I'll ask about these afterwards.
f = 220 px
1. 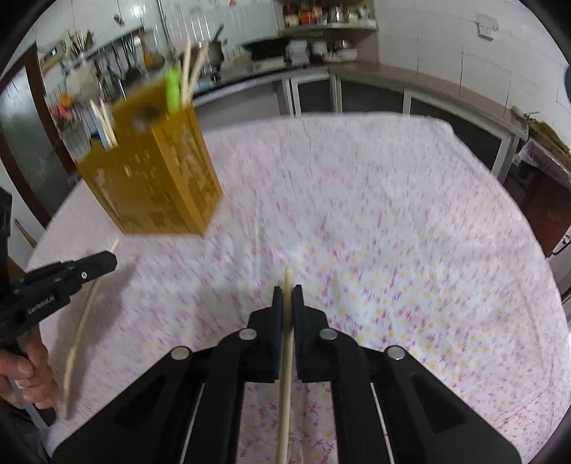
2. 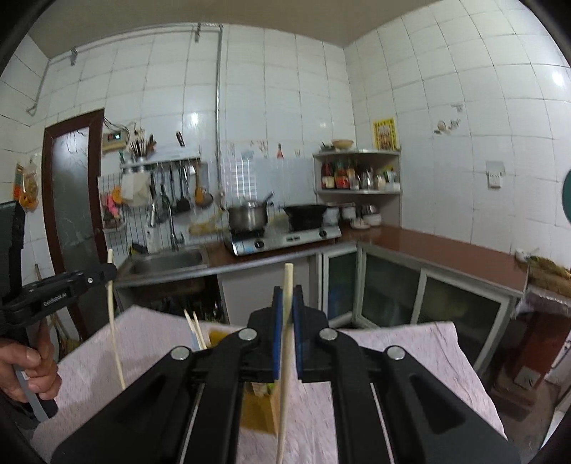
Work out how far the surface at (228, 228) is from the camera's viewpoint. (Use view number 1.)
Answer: 0.228 m
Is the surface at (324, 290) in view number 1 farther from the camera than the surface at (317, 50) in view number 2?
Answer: Nope
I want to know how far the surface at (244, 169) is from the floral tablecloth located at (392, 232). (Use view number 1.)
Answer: 0.216 m
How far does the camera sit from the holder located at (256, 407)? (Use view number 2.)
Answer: 0.240 m
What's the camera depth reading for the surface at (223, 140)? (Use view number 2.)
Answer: 1.493 m
